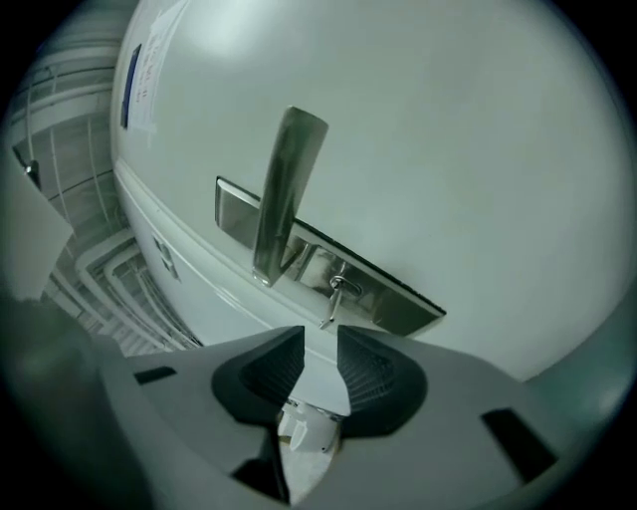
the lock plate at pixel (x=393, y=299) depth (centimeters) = 17.2
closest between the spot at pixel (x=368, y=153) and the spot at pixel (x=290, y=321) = spot at pixel (x=368, y=153)
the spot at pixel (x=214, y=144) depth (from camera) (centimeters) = 15.5
